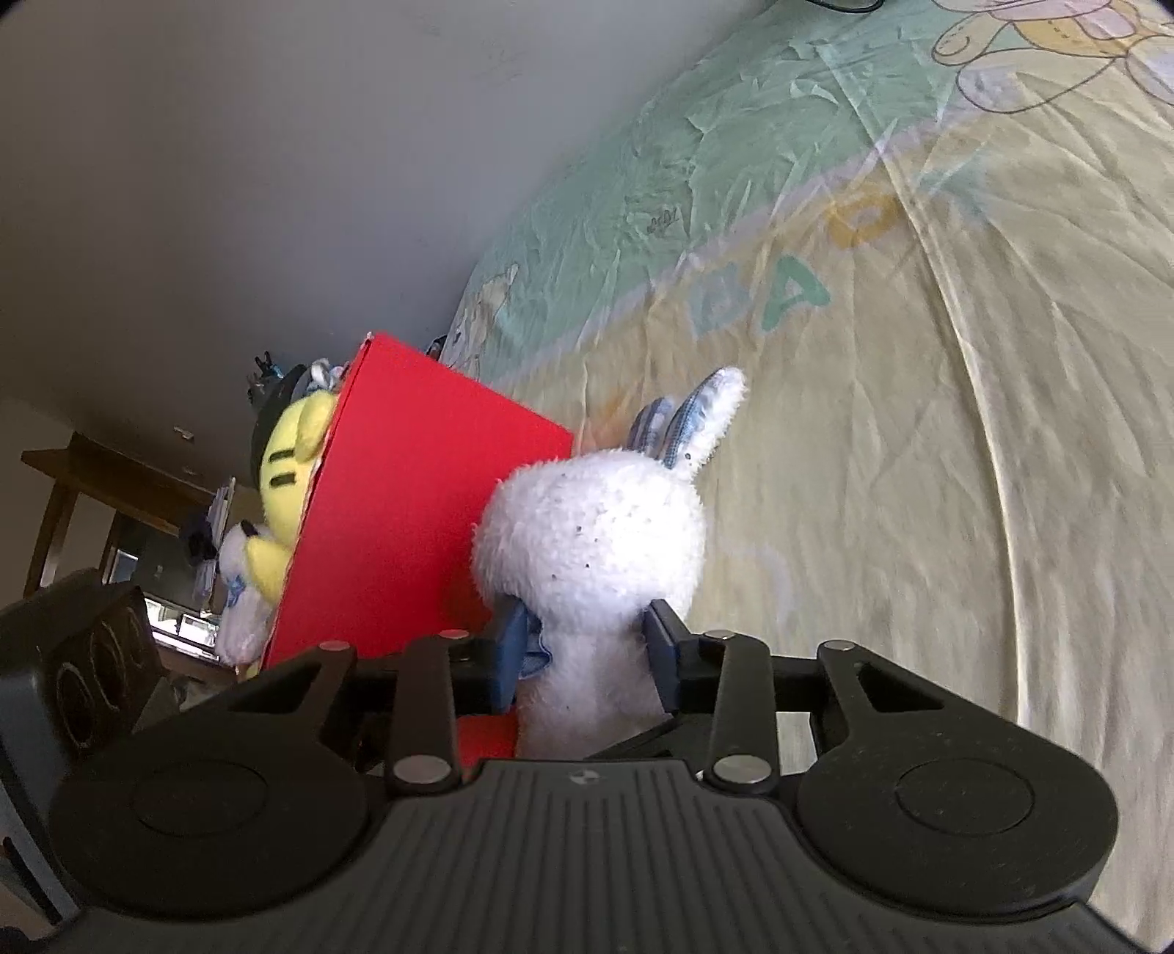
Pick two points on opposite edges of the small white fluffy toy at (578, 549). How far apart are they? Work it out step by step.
True size ≈ 6.1 cm
Opposite edges: (479, 526), (699, 579)
Apparent size = √((699 − 479)² + (579 − 526)²) = 226 px
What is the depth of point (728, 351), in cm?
23.5
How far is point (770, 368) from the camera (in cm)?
21.0
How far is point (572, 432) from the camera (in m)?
0.317
